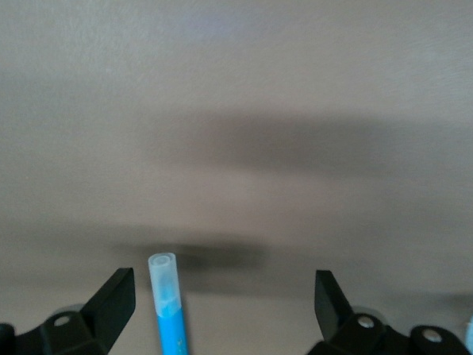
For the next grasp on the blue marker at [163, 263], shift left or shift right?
Left
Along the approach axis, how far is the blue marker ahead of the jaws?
0.018 metres
